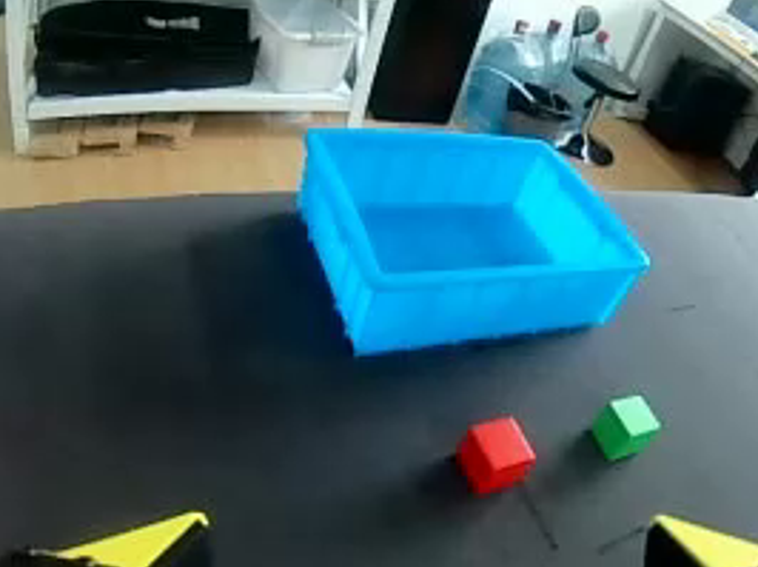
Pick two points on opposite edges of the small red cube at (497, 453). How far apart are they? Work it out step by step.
True size ≈ 4.0 cm
Edge pixels: (461, 468), (527, 441)
Apparent size = √((527 − 461)² + (468 − 441)²) = 71 px
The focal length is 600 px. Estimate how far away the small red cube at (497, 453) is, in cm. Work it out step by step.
Depth = focal length × true size ÷ apparent size = 600 × 4.0 ÷ 71 = 33.8 cm
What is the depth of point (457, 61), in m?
1.966
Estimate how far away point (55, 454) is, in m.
0.266
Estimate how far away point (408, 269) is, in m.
0.446
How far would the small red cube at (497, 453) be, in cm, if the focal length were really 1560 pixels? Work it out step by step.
Depth = focal length × true size ÷ apparent size = 1560 × 4.0 ÷ 71 = 87.9 cm
